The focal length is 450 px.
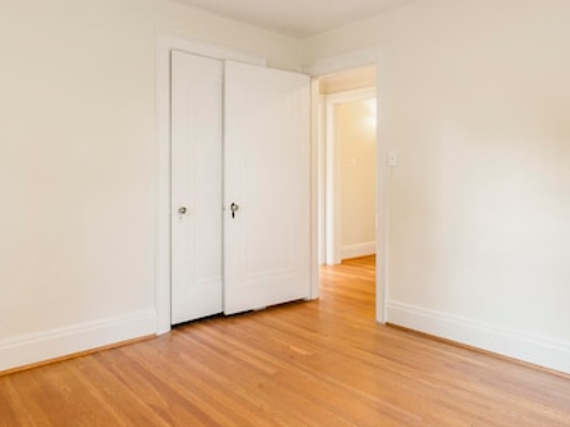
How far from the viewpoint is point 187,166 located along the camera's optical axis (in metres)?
3.61

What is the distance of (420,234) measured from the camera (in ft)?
10.7

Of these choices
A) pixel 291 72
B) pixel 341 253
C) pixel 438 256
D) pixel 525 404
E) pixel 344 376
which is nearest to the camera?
pixel 525 404

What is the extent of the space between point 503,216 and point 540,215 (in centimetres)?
23

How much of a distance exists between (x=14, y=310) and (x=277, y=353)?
1.57 m

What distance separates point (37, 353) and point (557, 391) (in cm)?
300

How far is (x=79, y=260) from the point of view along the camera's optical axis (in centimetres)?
316

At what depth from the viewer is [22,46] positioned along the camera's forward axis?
2861 millimetres

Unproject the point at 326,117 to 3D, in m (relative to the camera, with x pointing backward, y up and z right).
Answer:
(-5.79, 1.25, 0.55)

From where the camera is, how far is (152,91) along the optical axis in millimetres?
3384

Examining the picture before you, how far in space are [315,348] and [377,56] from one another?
88.0 inches

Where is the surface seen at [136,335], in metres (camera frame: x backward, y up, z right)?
(-3.41, -0.83, -1.01)

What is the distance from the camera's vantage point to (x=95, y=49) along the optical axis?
312 cm

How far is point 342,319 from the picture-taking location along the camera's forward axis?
3701mm

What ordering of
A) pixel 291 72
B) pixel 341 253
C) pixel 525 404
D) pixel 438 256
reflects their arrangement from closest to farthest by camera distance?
pixel 525 404, pixel 438 256, pixel 291 72, pixel 341 253

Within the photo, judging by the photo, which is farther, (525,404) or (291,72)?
(291,72)

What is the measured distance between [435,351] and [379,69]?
2.12 m

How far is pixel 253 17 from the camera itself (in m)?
3.68

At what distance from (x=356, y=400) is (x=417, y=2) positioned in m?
2.69

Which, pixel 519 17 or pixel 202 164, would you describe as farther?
pixel 202 164

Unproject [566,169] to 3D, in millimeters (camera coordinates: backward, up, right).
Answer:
(-2404, 251, 1617)

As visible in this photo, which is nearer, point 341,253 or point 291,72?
point 291,72

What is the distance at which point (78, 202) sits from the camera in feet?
10.2
